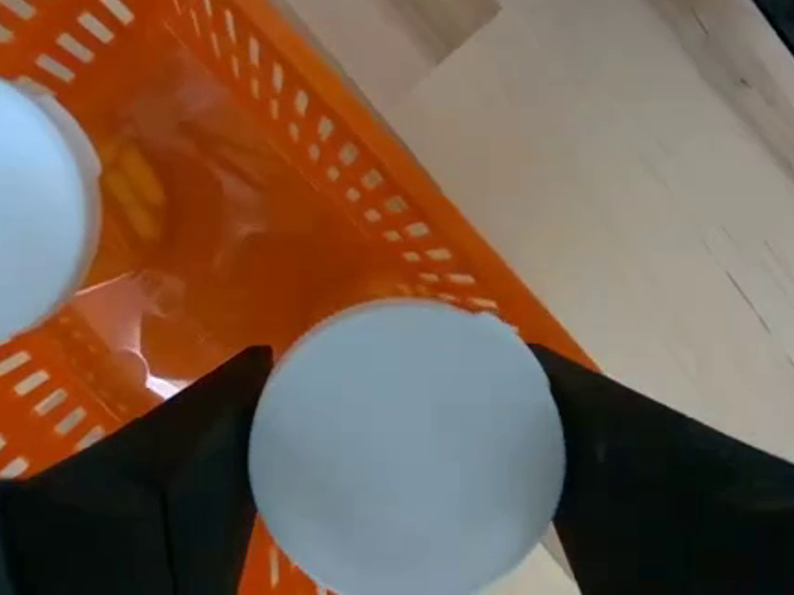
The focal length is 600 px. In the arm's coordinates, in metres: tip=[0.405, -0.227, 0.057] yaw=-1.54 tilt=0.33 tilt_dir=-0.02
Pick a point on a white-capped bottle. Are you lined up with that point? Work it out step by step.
White-capped bottle: at (409, 438)
Spot straight below the gripper: (401, 372)
Offset right in the image ≈ -0.002 m
Offset up in the image ≈ -0.003 m
Image right, in the arm's axes = (cos(yaw), sin(yaw)) = (cos(-1.54), sin(-1.54)) = (0.031, -1.000)
Image up, in the arm's axes = (-sin(yaw), cos(yaw)) = (1.000, 0.031)
Move = offset right × image right + offset up × image up = -0.002 × (0.031, -1.000) + (-0.003) × (1.000, 0.031) = (-0.003, 0.002) m
Goal = tip + move = (0.405, -0.227) + (-0.003, 0.002) = (0.402, -0.225) m
Length of the move = √((-0.003)² + 0.002²) = 0.004 m
Lined up (within 0.02 m)? 0.004 < 0.02, so yes
